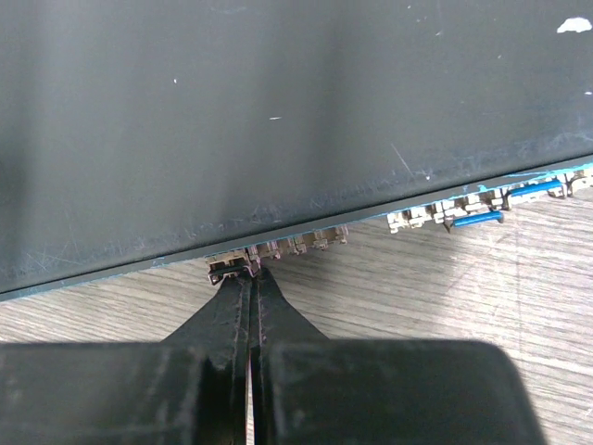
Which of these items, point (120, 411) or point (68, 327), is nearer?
point (120, 411)

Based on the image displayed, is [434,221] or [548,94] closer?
[548,94]

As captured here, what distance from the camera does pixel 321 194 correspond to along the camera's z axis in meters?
0.10

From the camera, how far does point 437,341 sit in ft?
0.12

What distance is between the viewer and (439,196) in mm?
96

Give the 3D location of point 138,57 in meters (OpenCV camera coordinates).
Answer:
(-0.042, -0.044, 0.102)

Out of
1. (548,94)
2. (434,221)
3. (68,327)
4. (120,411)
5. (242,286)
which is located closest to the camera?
(120,411)

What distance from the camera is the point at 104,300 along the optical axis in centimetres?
16.2

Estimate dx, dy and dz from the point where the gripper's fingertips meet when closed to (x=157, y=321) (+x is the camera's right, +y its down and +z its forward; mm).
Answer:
(-40, 21, 11)

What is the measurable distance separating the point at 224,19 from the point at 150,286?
0.11 m

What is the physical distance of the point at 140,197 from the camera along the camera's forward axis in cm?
10.7

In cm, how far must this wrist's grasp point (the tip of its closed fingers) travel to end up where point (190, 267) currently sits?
2.5

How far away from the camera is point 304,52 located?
0.317ft

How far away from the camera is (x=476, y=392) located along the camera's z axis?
0.110ft

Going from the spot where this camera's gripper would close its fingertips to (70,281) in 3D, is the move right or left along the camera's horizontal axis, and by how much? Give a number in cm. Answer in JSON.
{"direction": "left", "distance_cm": 5.0}

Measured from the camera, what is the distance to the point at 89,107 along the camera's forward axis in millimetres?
106

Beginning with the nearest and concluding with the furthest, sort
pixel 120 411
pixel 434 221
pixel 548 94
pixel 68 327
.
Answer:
1. pixel 120 411
2. pixel 548 94
3. pixel 434 221
4. pixel 68 327

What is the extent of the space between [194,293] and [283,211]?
72 millimetres

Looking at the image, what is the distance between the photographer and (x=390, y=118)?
96 mm

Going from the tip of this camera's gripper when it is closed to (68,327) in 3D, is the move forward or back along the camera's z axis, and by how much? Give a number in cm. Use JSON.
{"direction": "forward", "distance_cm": 1.8}

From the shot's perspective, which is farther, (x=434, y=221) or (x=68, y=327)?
(x=68, y=327)

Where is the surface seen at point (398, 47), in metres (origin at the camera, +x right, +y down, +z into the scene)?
(0.023, -0.040, 0.094)

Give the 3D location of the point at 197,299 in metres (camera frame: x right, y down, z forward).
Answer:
(-0.039, 0.031, 0.155)

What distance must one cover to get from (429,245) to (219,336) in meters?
0.09

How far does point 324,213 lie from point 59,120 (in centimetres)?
7.9

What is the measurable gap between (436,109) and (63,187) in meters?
0.10
